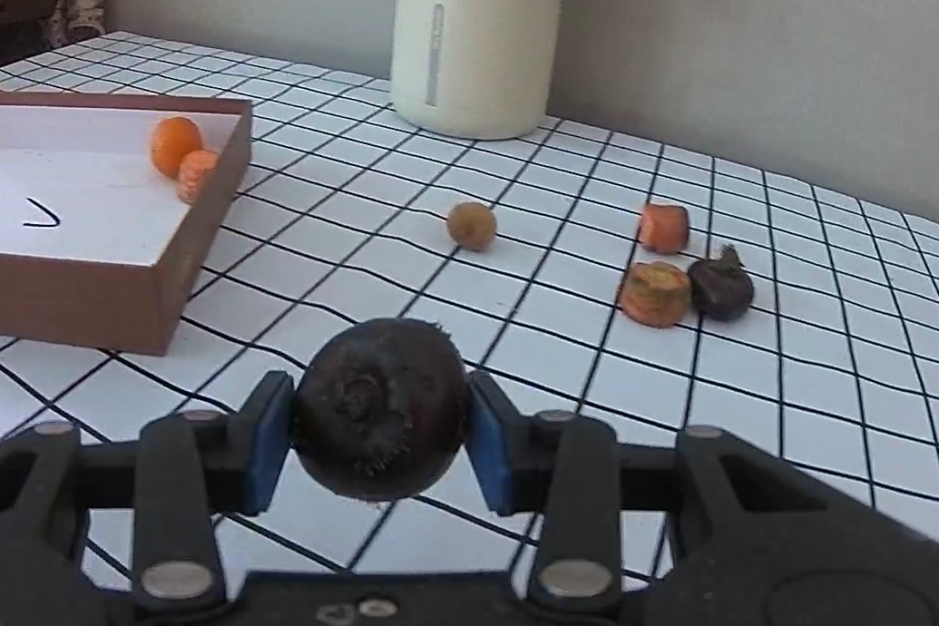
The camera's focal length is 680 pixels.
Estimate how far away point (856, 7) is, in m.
0.452
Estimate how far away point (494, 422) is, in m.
0.106
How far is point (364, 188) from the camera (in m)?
0.446
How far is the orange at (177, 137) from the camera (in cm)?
43.8
